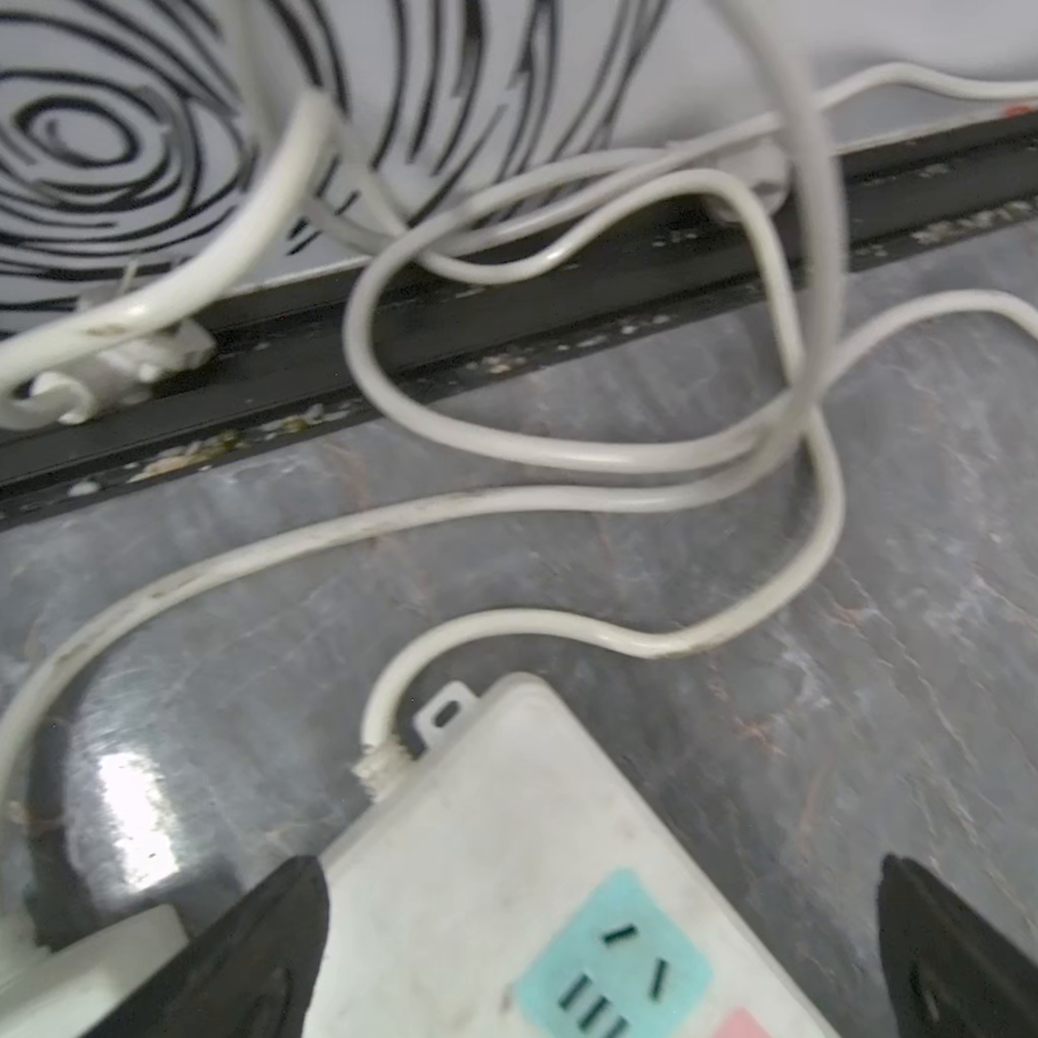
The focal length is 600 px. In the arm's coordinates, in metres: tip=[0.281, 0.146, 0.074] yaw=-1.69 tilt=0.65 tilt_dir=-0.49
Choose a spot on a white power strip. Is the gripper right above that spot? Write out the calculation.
White power strip: at (533, 936)
Where the gripper would land: (554, 800)
Error right in the picture ≈ -0.004 m
Error up in the picture ≈ -0.027 m
Picture right, in the arm's axes = (cos(yaw), sin(yaw)) = (cos(-1.69), sin(-1.69)) = (-0.119, -0.993)
Picture up, in the arm's axes = (-sin(yaw), cos(yaw)) = (0.993, -0.119)
Move = error right · picture right + error up · picture up = -0.004 · (-0.119, -0.993) + (-0.027) · (0.993, -0.119) = (-0.026, 0.007) m
Goal = tip + move = (0.281, 0.146) + (-0.026, 0.007) = (0.255, 0.153) m
Length of the move = √((-0.026)² + 0.007²) = 0.027 m
Lined up (within 0.02 m)? 0.027 ≥ 0.02, so no
